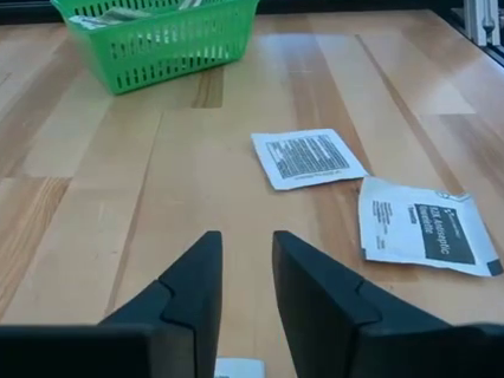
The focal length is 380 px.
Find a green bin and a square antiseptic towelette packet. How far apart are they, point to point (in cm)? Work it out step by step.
Green bin: at (139, 52), depth ≈ 29.4 cm
Square antiseptic towelette packet: at (420, 223), depth ≈ 19.1 cm
Gap in the image plane ≈ 20.2 cm
Depth gap = 29.4 − 19.1 = 10.3 cm
Distance = √(gap in the image plane² + depth gap²) = √(20.2² + 10.3²) = 22.7 cm
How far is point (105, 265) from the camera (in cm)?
18.1
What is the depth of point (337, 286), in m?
0.07
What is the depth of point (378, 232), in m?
0.19
